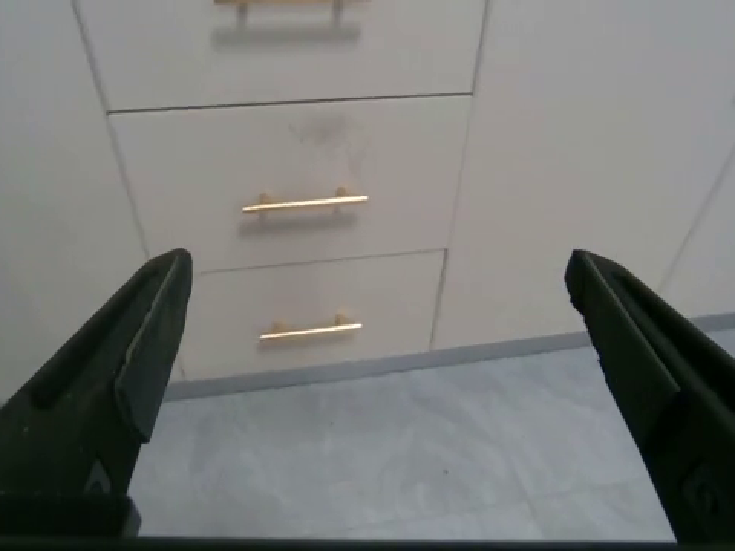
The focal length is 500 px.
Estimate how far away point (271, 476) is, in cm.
73.1
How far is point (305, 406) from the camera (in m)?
0.81
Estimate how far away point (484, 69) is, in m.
0.54
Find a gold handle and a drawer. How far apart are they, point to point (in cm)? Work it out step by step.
Gold handle: at (280, 331), depth ≈ 74.4 cm
Drawer: at (196, 52), depth ≈ 47.5 cm
Offset in the image plane ≈ 29.9 cm
Depth offset = 74.4 − 47.5 = 26.9 cm
Straight-line distance = √(offset in the image plane² + depth offset²) = √(29.9² + 26.9²) = 40.2 cm
